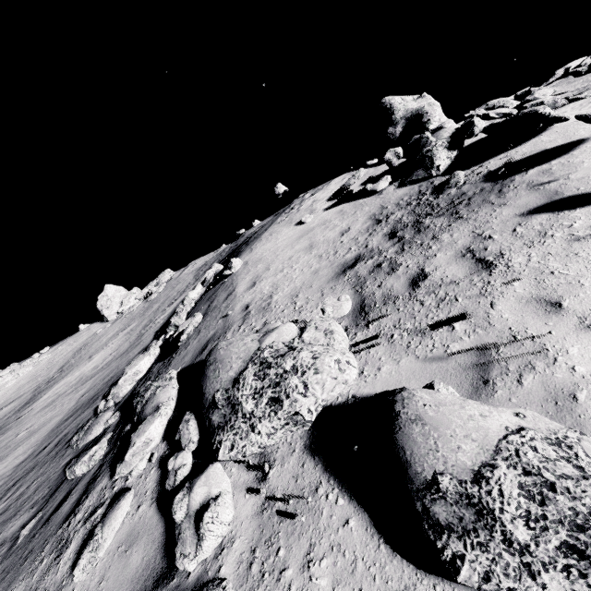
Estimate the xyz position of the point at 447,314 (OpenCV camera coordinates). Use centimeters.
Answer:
(223, 28, 434)

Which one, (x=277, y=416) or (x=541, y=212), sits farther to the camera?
(x=541, y=212)

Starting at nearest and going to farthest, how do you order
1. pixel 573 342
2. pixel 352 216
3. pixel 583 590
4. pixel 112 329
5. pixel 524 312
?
1. pixel 583 590
2. pixel 573 342
3. pixel 524 312
4. pixel 352 216
5. pixel 112 329

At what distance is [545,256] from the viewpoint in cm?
431

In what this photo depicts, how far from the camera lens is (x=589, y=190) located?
5.06m

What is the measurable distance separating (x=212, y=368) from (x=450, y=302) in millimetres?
3914

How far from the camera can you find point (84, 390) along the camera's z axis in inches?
574

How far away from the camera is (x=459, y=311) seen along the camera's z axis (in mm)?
4262

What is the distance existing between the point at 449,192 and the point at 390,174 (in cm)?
454

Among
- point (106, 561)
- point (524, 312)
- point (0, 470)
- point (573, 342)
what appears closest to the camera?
point (573, 342)

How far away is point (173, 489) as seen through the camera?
170 inches

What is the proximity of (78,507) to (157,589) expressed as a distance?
294cm

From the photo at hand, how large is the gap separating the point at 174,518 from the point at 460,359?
4038 millimetres

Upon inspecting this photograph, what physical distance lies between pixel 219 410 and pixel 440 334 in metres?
3.31

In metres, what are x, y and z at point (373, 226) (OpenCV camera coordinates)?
(2.24, -1.98, 8.48)

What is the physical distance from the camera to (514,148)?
26.5ft

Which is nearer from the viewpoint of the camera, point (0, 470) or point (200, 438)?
point (200, 438)

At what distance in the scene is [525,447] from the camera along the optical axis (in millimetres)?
2307

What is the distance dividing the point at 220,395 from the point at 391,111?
1483 centimetres

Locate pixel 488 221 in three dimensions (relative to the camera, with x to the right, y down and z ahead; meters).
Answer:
(3.81, -1.47, 5.85)

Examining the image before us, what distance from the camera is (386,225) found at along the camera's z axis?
8.09m

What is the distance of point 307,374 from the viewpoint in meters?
3.58

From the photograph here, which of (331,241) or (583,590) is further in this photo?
(331,241)
